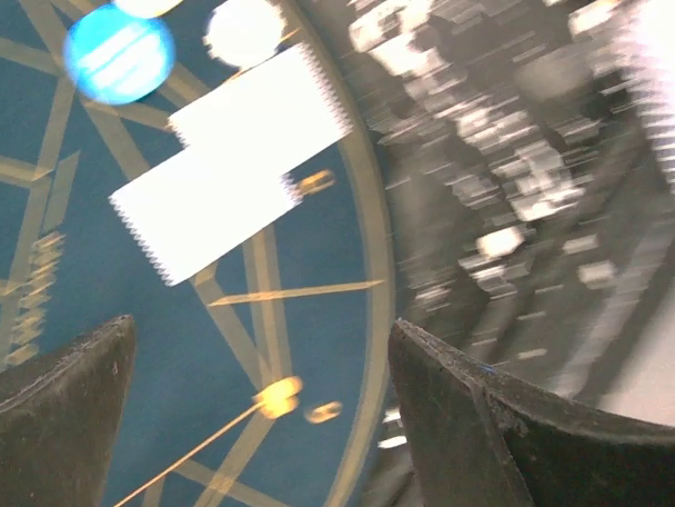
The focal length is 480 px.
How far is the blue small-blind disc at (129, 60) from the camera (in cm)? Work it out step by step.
Real size ≈ 5.6 cm
Edge pixels: (65, 40), (169, 73)
Size in pixels = √((169 - 65)² + (73 - 40)²) = 109 px
Depth = focal length × real size / size in pixels = 480 × 5.6 / 109 = 24.7 cm
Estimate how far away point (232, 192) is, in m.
0.289
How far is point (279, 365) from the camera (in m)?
0.305
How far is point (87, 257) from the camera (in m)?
0.265
